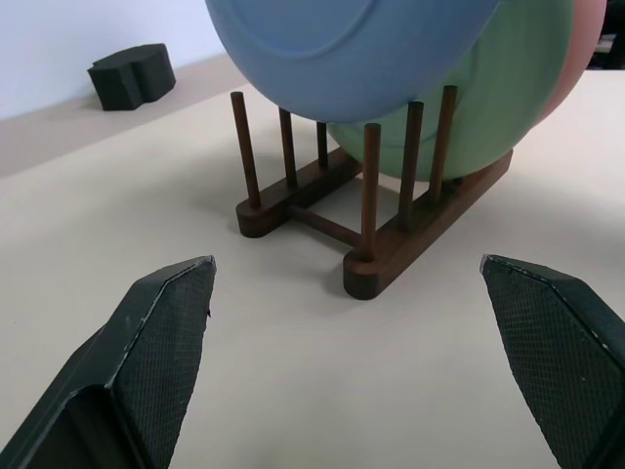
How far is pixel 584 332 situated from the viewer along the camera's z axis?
0.209 feet

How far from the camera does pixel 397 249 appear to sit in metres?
0.218

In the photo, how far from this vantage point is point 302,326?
0.199m

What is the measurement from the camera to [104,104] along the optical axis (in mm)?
507

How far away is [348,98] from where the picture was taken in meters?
0.186

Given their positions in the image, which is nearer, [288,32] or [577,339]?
[577,339]

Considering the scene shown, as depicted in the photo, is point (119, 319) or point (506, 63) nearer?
point (119, 319)

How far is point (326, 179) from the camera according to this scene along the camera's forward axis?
30.3 cm

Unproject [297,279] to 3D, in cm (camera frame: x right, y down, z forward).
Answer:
(-0.9, 2.6, 22.8)

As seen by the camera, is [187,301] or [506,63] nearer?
[187,301]

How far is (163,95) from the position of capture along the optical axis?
0.556m

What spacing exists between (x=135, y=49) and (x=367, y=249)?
20.65 inches

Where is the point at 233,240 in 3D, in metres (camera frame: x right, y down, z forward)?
(-0.053, 0.004, 0.263)

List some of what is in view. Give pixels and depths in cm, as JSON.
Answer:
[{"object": "pegs", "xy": [371, 191], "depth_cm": 18.4}, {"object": "green plate", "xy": [488, 107], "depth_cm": 21.1}]

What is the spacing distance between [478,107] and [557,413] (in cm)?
18.2

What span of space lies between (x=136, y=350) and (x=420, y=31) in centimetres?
15.3

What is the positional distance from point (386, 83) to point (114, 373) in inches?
6.34

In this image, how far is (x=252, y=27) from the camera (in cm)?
18.8
